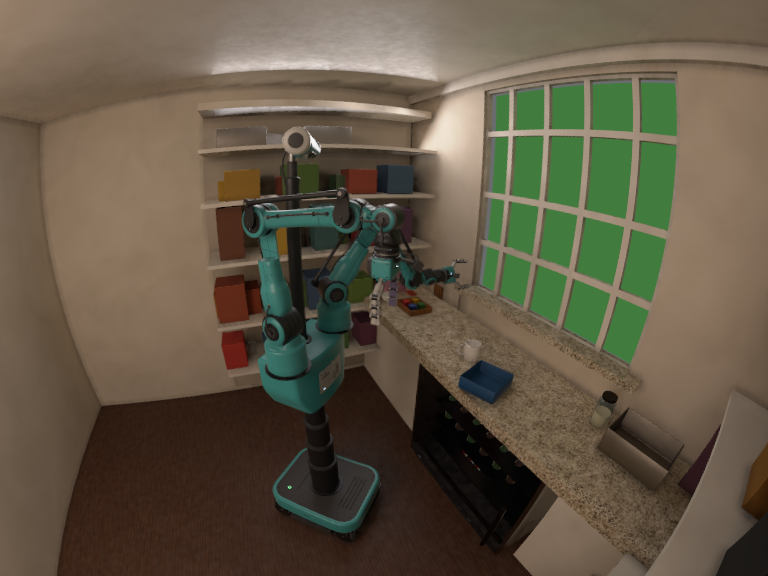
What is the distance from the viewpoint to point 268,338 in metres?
0.991

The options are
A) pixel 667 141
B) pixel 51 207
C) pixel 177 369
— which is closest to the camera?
pixel 667 141

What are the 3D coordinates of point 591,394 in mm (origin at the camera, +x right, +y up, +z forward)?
(1065, -547, 1320)

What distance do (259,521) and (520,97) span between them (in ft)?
9.946

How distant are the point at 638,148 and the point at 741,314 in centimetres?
80.6

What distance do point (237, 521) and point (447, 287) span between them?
7.365 feet

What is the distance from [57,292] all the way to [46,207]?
708 millimetres

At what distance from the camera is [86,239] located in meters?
1.680

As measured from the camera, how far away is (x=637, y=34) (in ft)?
2.180

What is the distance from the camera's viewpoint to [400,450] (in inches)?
83.92

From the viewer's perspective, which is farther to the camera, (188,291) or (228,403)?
(228,403)

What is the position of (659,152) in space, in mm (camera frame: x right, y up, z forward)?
(1190, 585, 910)

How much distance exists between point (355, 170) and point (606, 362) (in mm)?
1955

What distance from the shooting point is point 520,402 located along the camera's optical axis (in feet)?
4.344

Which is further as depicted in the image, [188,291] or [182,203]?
[188,291]

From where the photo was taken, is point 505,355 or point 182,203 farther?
point 182,203

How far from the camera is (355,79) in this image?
6.426ft

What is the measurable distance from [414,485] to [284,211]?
1884 millimetres

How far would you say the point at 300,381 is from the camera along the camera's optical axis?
1084 mm

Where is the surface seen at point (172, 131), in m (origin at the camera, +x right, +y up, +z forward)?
(-1.553, 1.149, 1.764)

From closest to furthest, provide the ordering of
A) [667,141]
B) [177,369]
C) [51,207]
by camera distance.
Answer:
[667,141] → [51,207] → [177,369]

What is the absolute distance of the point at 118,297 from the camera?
1.941m

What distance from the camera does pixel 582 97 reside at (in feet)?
3.897
